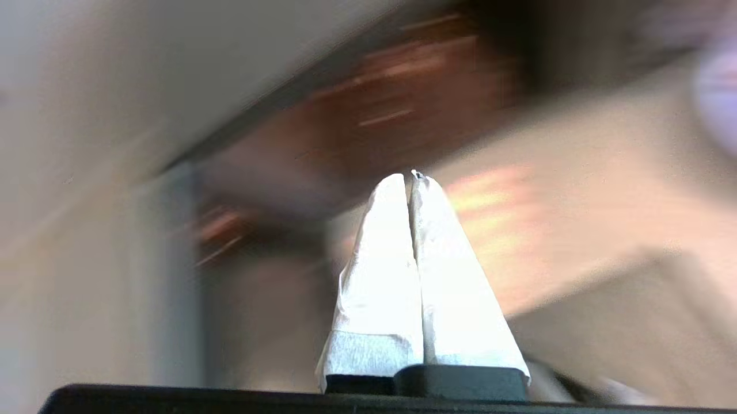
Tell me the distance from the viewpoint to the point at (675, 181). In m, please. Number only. 0.36
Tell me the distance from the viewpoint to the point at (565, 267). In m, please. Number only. 0.38
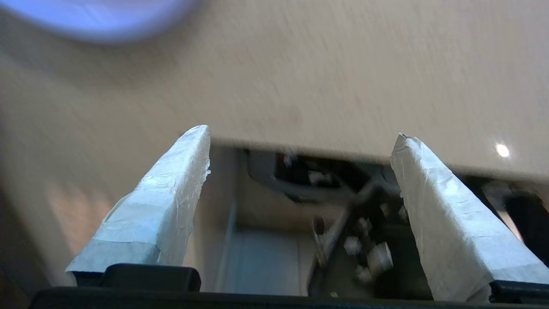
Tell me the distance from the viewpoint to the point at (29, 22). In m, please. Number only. 0.20
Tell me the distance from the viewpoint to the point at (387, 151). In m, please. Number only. 0.27
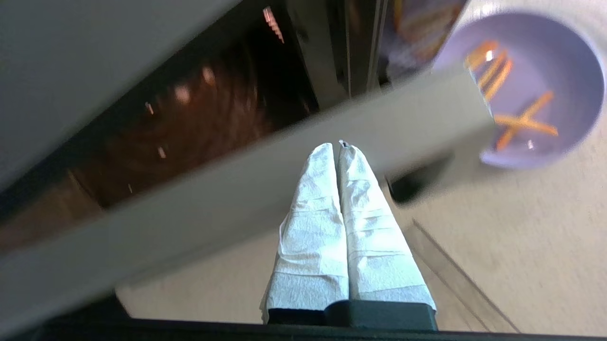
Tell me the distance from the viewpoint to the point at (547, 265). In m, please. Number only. 0.36
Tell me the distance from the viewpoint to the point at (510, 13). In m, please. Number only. 0.38
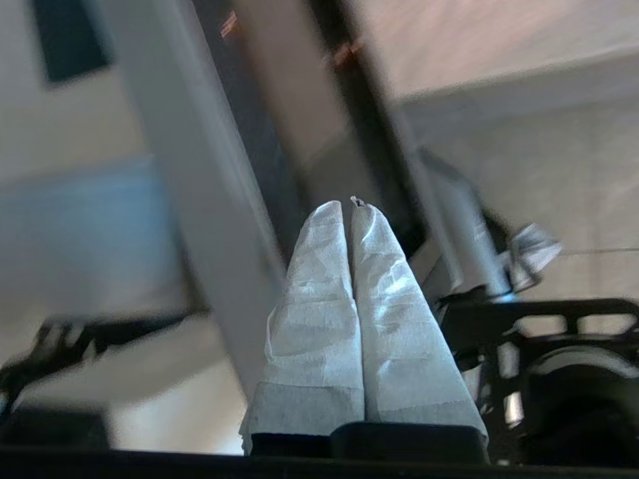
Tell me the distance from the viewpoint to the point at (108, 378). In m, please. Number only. 0.32
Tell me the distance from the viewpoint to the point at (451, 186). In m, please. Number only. 0.88
